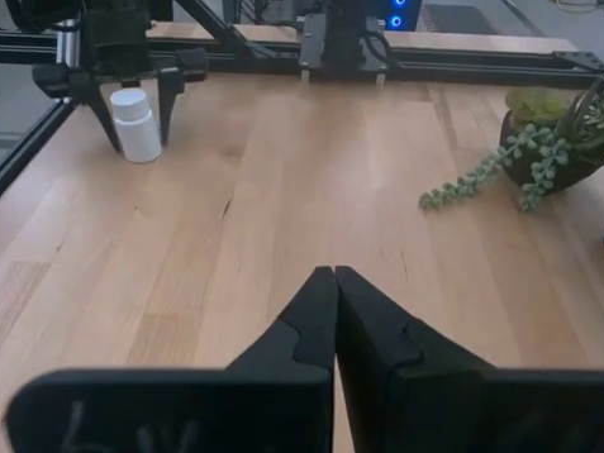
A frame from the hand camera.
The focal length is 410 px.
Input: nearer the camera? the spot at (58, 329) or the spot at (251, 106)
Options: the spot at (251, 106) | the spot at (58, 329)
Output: the spot at (58, 329)
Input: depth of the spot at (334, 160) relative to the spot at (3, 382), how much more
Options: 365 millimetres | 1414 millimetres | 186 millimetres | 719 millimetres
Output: 186 millimetres
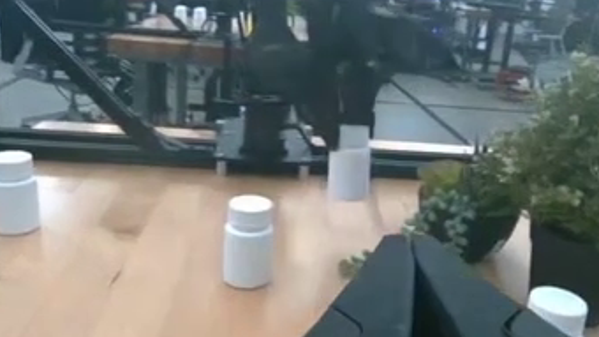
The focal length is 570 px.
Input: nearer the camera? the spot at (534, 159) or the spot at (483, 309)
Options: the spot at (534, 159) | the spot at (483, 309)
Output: the spot at (483, 309)
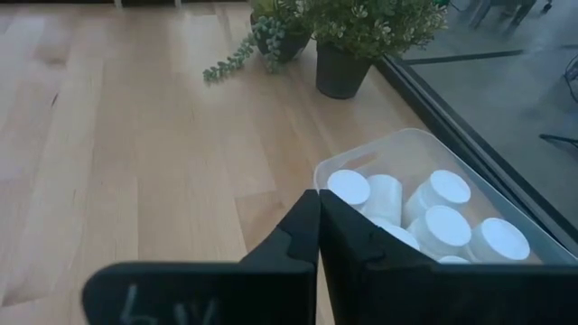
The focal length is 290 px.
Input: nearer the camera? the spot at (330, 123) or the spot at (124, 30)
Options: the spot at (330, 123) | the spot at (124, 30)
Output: the spot at (330, 123)
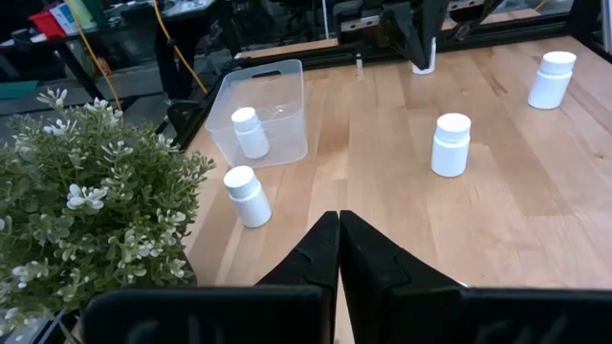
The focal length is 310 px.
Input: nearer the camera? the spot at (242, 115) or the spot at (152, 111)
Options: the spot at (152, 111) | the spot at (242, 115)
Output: the spot at (242, 115)
